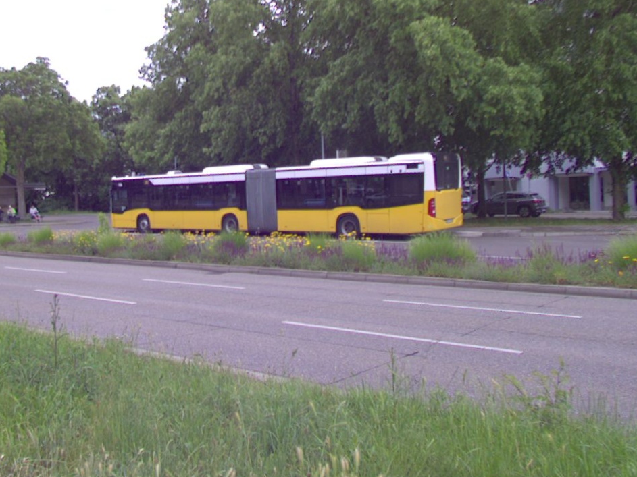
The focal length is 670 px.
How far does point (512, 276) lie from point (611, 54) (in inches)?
753

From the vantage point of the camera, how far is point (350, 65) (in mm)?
28578

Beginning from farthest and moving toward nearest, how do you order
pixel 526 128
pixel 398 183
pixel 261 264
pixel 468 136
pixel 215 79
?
1. pixel 215 79
2. pixel 468 136
3. pixel 526 128
4. pixel 398 183
5. pixel 261 264

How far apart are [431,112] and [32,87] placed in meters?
33.0

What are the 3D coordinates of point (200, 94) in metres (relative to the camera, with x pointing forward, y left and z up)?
(36.25, 6.43, 7.69)

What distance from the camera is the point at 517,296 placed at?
1270 cm

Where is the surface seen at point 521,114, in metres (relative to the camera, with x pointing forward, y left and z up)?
(25.96, -7.08, 4.38)

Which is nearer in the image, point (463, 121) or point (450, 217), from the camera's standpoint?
point (450, 217)

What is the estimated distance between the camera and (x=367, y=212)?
1013 inches

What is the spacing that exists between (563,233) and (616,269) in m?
12.8

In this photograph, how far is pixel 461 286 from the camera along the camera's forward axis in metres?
14.4

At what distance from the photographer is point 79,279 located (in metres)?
15.3

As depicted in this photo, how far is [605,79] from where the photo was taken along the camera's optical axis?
27.9m

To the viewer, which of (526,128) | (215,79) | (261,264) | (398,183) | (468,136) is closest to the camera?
(261,264)

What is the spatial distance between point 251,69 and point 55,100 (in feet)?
75.8

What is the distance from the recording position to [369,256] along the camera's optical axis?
15.9m

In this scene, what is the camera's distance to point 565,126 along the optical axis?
28.4m

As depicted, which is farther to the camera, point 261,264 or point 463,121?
point 463,121

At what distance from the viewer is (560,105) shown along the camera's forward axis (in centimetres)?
2953

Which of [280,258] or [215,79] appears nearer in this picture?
[280,258]

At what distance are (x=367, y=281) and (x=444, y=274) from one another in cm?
164

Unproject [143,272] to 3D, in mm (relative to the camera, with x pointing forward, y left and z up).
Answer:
(17644, 4671, -902)

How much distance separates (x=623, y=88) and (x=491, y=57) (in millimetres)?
4728
